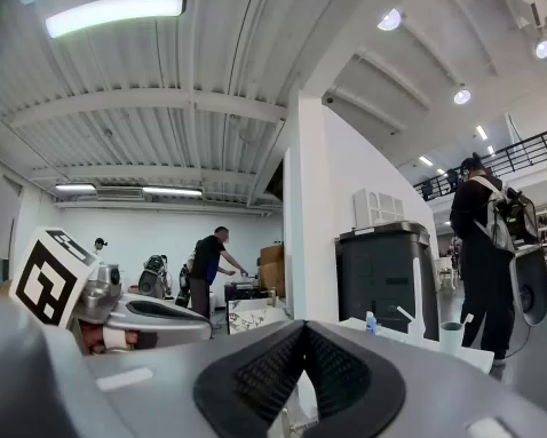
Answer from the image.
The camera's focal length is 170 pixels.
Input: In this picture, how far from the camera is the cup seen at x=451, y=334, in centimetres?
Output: 26
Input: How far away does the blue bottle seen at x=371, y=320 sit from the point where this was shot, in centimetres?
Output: 59
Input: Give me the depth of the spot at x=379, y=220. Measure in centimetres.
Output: 217
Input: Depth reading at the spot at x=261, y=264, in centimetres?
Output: 215
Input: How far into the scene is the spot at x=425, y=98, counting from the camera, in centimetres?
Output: 360
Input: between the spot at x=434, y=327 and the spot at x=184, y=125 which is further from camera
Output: spot at x=184, y=125
